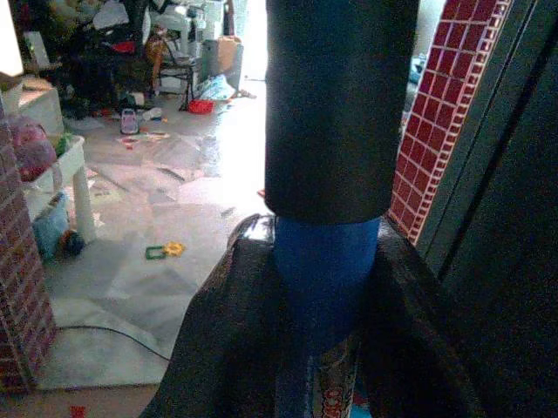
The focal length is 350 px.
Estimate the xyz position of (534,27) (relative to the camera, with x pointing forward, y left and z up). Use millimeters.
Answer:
(576, -417, 290)

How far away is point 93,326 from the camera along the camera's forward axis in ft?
3.344

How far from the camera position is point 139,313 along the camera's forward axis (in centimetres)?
107.7

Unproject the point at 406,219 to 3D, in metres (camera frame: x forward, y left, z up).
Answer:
(0.838, -0.304, -0.031)

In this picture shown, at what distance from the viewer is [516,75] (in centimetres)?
60.9

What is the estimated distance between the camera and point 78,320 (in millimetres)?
1027

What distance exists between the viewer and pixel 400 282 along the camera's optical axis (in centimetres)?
6.1

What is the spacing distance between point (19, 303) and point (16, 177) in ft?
0.890

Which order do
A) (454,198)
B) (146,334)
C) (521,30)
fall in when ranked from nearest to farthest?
(521,30) < (454,198) < (146,334)

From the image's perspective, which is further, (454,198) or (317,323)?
(454,198)

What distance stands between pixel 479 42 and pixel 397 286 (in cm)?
74.2

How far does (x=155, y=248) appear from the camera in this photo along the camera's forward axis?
4.442 ft

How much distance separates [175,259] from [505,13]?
1.169 metres

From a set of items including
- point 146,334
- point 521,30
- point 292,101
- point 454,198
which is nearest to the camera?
point 292,101

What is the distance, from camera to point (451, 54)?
70.9 centimetres

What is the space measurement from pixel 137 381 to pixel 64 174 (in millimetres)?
626

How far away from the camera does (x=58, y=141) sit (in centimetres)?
110.2

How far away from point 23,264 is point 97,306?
0.353 meters

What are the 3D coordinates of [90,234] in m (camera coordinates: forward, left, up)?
(1.313, 0.693, -0.107)

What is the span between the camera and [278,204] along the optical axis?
66 millimetres

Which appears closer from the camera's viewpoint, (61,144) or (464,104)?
(464,104)

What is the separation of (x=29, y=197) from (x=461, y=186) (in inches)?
39.41

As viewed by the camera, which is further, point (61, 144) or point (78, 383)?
point (61, 144)
